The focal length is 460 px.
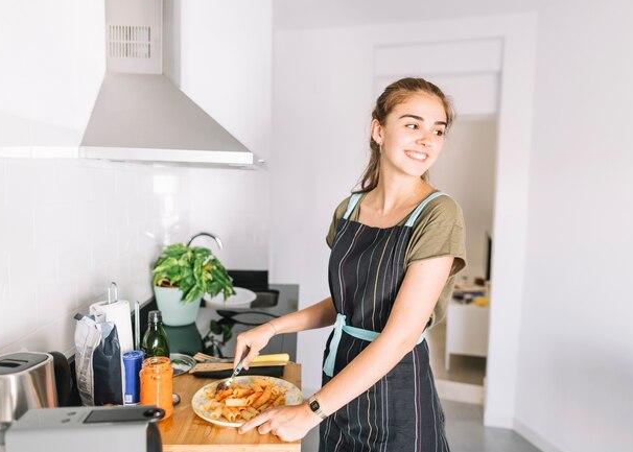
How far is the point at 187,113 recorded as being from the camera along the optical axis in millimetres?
1307

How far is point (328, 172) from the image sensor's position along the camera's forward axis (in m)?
3.07

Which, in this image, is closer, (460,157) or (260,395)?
(260,395)

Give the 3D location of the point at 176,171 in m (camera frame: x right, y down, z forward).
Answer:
(-0.73, -0.28, 2.37)

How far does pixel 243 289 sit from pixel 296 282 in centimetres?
72

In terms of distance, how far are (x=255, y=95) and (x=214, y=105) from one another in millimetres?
278

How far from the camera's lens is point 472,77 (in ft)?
9.27

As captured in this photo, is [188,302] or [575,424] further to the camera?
[575,424]

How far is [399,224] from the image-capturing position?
1.11 metres

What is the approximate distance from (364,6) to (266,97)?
116 cm

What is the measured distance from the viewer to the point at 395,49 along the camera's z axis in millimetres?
2925

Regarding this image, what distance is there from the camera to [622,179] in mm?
2152

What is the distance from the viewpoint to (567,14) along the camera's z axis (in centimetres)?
242

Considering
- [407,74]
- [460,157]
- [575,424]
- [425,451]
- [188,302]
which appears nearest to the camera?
[425,451]

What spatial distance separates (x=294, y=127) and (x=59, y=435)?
2.65 m

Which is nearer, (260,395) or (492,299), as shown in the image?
(260,395)

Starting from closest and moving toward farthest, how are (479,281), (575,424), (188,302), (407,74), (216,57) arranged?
(216,57) < (188,302) < (575,424) < (407,74) < (479,281)

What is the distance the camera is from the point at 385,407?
1088 mm

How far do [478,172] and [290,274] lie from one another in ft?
9.16

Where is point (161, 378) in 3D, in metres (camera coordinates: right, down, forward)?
(-0.34, 0.34, 1.01)

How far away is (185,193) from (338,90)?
1.20 m

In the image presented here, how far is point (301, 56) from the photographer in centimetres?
301

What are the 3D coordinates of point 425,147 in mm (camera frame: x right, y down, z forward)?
(261, -187, 1096)
